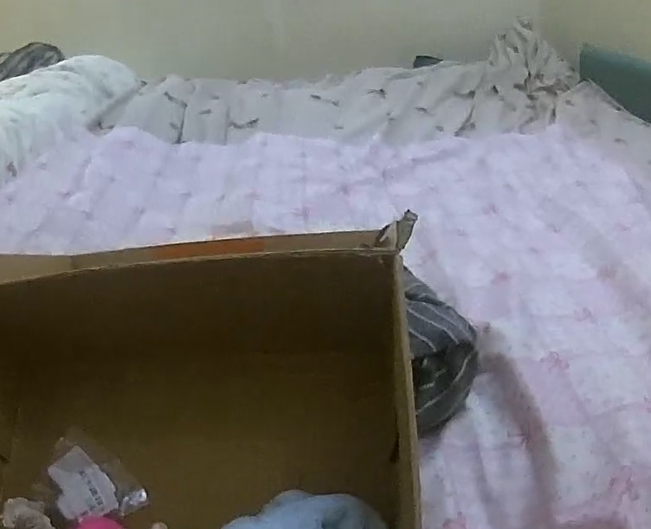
Comparing how far the surface at 449,52 and the surface at 451,333 are from the camera, the farther is the surface at 449,52.
Of the surface at 464,209 and the surface at 200,203, the more distant from the viewpoint is the surface at 200,203.
The picture puts the surface at 545,28 at a depth of one thousand six hundred fifteen millimetres.
The distance separating the surface at 449,52 and the surface at 464,209 is roughly one thousand two hundred forty-nine millimetres.
